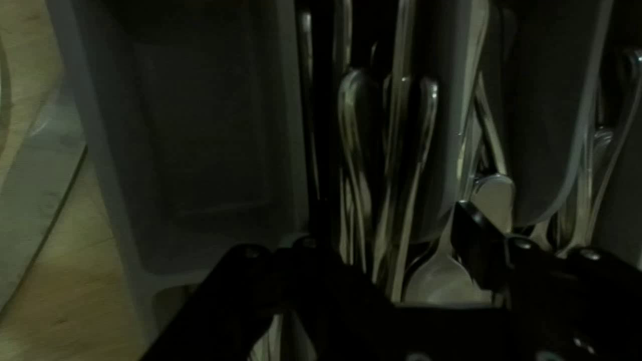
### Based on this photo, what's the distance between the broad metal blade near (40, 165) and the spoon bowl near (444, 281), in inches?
7.8 in

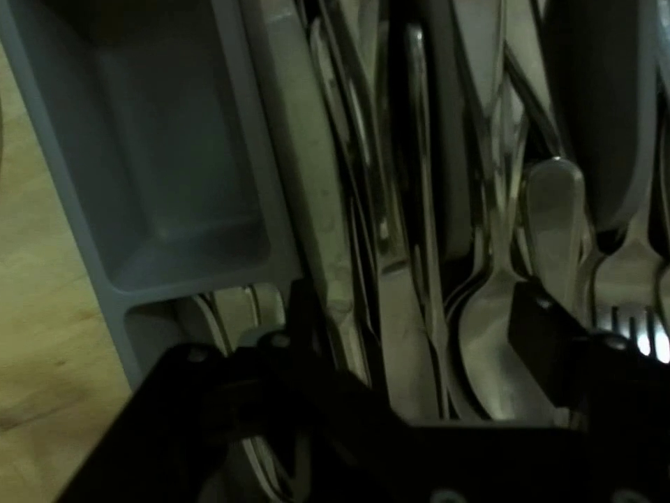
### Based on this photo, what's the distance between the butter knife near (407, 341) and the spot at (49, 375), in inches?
6.7 in

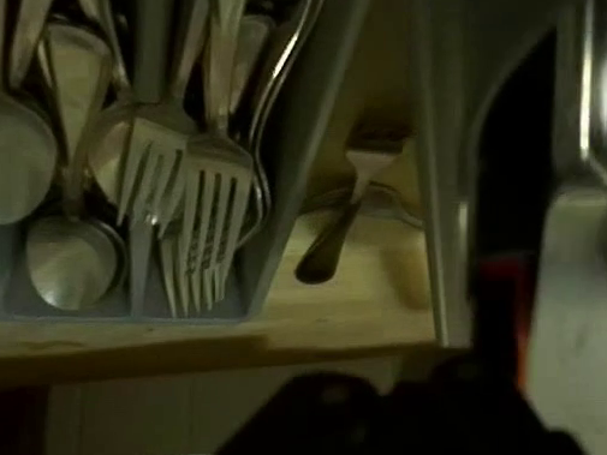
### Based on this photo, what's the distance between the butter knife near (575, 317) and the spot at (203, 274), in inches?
10.8 in

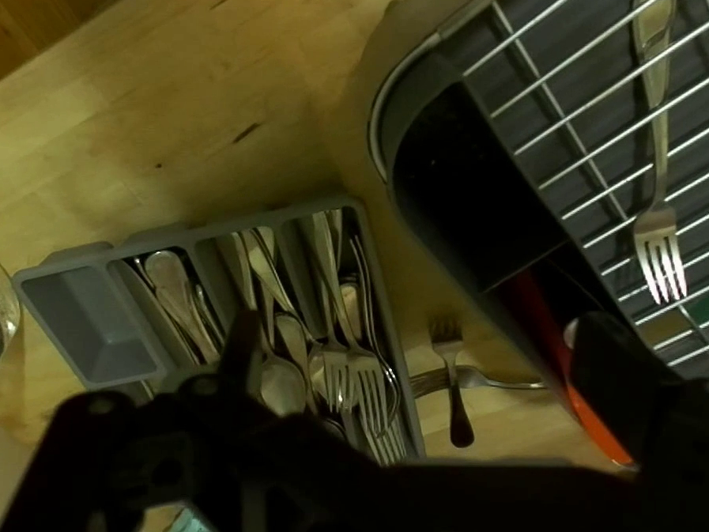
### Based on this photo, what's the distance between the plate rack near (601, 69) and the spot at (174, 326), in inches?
12.9 in

